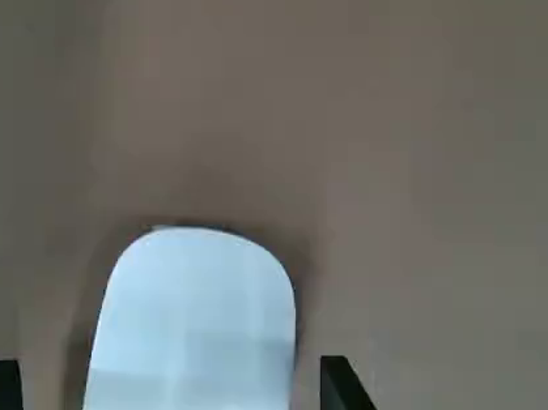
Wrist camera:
wrist cam: the white mouse at pixel (190, 346) above or below the jaws' center line, how far
Roughly is fine. Answer in a sentence.

To bring the jaws onto the white mouse at pixel (190, 346) vertically in the wrist view, the gripper should travel 11 millimeters up.

In which direction and by how much should the end effector translate sideways to align with the white mouse at pixel (190, 346)? Roughly is fine. Answer in a sentence.

The side offset from the fingertips to the white mouse at pixel (190, 346) works out to 5 millimeters right.

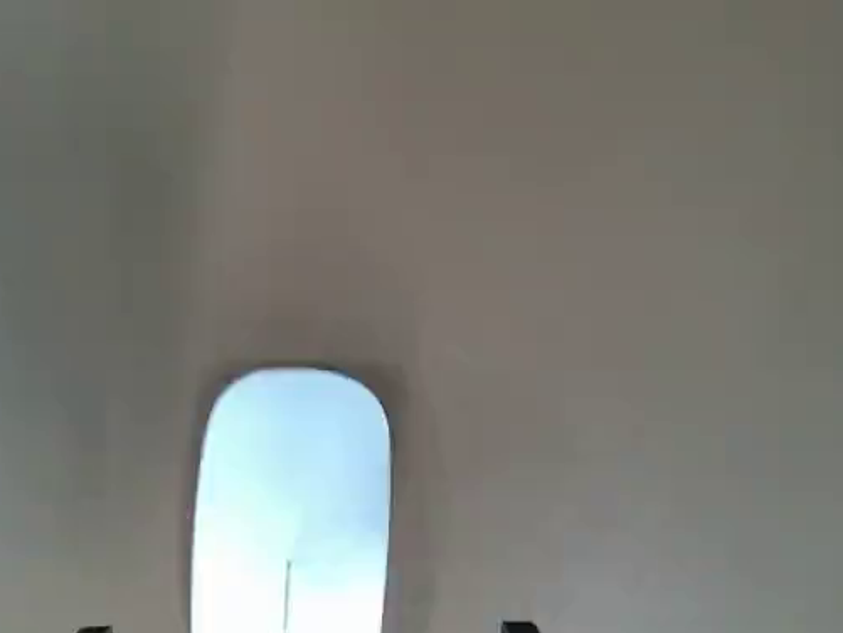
wrist cam: the white mouse at pixel (293, 542) above or below the jaws' center line, how far
Roughly is fine. Answer in a sentence.

To bring the jaws onto the white mouse at pixel (293, 542) vertically in the wrist view, the gripper should travel 6 millimeters up.

In which direction and by how much should the end effector translate sideways to align with the white mouse at pixel (293, 542)? Roughly is fine. Answer in a sentence.

The side offset from the fingertips to the white mouse at pixel (293, 542) works out to 9 millimeters left.

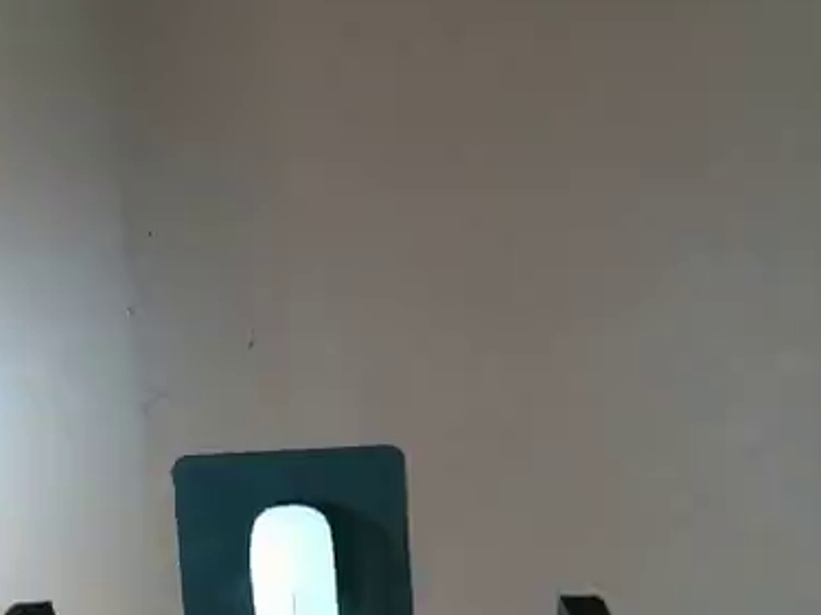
In which direction and by how much should the end effector translate sideways to align with the mouse? Roughly is fine. Answer in a sentence.

The side offset from the fingertips to the mouse works out to 38 millimeters left.

